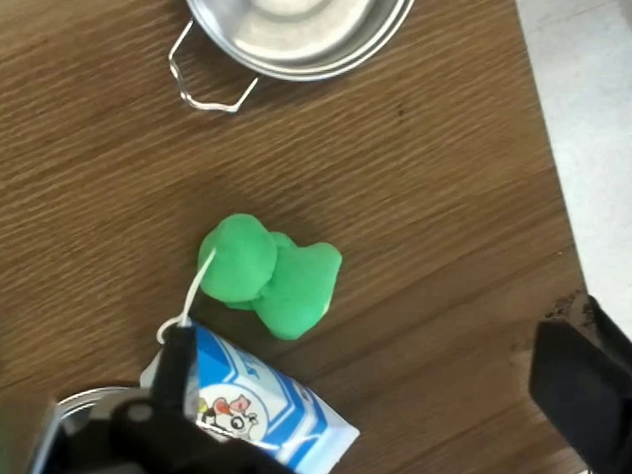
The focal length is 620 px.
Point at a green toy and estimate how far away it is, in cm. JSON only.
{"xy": [272, 276], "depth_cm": 26.6}
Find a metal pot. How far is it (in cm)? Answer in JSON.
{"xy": [299, 25], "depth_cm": 26.2}
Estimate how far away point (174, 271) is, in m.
0.29
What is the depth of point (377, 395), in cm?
33.3
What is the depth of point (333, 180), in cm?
29.3
